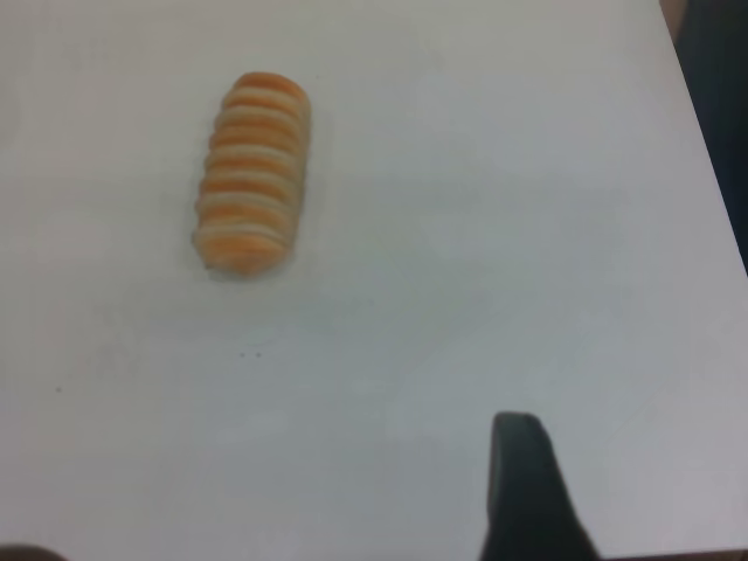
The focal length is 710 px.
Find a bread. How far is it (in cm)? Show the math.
Position in the image: (248, 207)
Endpoints: (204, 162), (301, 183)
Size in pixels = √((301 − 204)² + (183 − 162)²) = 99 px
Physical size ≈ 6.3 cm
Depth = focal length × physical size ÷ size in pixels = 710 × 6.3 ÷ 99 = 45.2 cm
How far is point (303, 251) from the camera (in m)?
0.473
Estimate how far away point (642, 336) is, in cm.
45.8
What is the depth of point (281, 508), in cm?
40.2
